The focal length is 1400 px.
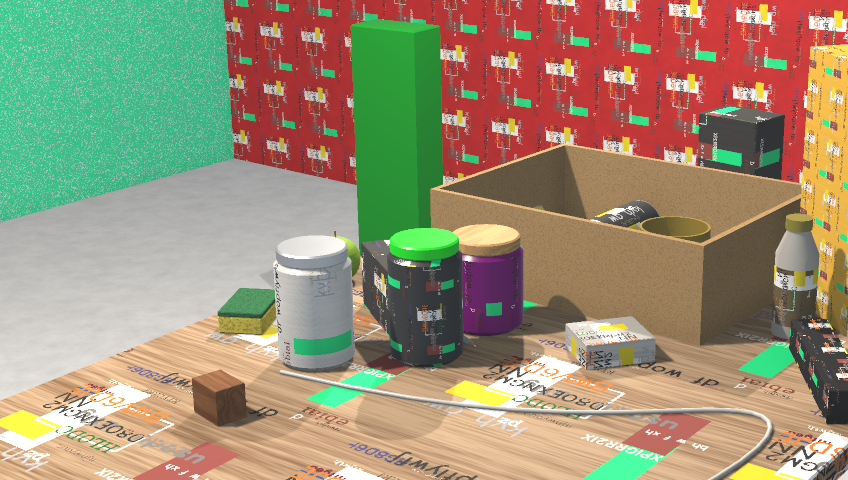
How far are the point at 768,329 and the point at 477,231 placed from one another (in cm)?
36.0

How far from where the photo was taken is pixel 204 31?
535.3 centimetres

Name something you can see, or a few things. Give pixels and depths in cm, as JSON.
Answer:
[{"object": "block", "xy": [219, 397], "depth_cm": 141.5}, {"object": "sponge", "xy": [248, 312], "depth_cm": 165.6}]

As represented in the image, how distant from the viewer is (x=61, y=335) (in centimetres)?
379.0

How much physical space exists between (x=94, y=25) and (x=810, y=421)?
157.49 inches

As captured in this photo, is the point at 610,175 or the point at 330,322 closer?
the point at 330,322

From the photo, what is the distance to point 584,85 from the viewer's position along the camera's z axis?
4389mm

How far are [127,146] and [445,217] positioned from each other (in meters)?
3.57

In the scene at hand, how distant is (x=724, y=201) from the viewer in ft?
6.12

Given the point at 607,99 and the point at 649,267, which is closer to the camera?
the point at 649,267

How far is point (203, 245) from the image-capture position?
451.9 cm

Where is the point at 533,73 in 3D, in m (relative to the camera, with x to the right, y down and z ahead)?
(0.353, -0.537, 4.508)

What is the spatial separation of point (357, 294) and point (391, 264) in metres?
0.26

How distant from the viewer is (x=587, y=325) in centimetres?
158.7

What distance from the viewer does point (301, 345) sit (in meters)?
1.54

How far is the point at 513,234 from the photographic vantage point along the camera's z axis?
1.64 metres

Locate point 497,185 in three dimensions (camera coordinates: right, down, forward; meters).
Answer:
(0.100, -0.074, 1.908)

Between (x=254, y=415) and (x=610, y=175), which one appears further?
(x=610, y=175)
